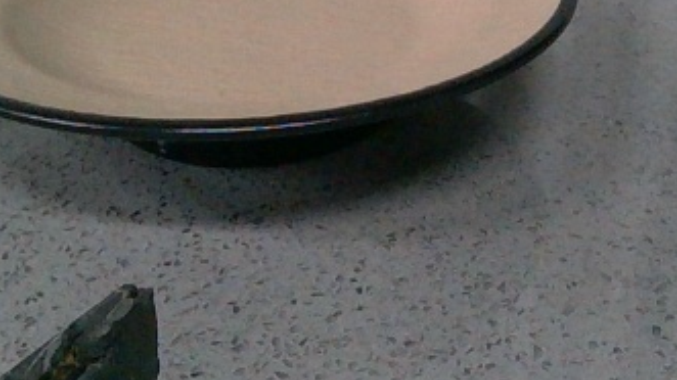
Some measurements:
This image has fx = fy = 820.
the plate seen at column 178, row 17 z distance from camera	31.1 centimetres.
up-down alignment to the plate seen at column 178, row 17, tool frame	4.9 centimetres down.
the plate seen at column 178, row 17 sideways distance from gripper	9.5 centimetres left.
